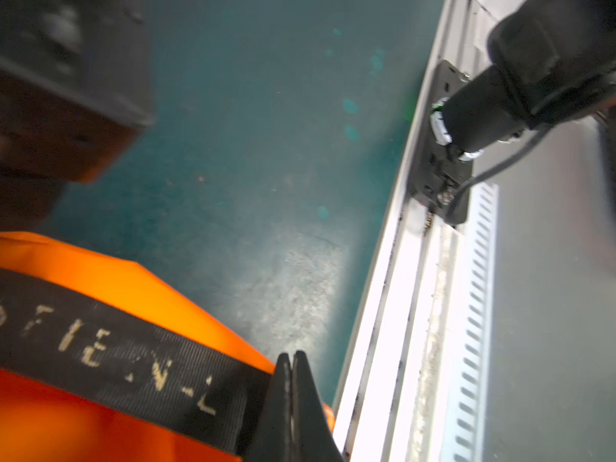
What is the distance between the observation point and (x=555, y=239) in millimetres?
335

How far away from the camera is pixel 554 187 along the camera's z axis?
37.1 centimetres

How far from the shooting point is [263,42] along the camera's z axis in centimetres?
22.0

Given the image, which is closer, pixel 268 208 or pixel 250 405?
pixel 250 405

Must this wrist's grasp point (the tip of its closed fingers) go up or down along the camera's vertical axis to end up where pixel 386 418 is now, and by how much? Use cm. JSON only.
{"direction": "down", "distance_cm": 7.1}

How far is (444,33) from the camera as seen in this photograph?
0.36 m

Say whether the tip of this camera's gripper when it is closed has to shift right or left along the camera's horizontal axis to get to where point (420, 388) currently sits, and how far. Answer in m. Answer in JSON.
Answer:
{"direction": "right", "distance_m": 0.088}

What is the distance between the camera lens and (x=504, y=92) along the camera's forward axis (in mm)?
218

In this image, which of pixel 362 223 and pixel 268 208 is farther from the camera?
pixel 362 223

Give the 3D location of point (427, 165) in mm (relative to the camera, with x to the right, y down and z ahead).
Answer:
(114, -59, 256)

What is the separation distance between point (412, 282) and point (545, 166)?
30.4 centimetres

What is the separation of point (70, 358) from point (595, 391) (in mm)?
432

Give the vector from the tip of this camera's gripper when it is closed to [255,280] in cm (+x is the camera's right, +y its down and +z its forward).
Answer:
(-2.8, -1.8, 7.5)

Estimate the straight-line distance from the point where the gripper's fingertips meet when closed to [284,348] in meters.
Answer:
0.08

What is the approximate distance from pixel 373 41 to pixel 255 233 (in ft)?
0.82

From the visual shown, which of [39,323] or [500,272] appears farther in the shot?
[500,272]

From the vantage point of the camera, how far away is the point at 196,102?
181 mm

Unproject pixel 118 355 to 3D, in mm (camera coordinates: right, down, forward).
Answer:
(-58, 35, 76)

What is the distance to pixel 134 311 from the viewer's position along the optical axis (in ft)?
0.28

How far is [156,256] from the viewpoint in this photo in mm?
148

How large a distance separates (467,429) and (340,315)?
0.12 m

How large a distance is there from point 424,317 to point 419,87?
0.776ft

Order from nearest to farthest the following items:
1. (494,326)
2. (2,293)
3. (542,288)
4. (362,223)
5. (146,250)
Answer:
(2,293) → (146,250) → (362,223) → (494,326) → (542,288)

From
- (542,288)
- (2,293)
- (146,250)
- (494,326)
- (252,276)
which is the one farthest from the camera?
(542,288)

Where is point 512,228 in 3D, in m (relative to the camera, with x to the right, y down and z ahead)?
(0.224, -0.003, 0.303)

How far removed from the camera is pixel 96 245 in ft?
0.45

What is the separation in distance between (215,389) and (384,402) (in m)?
0.15
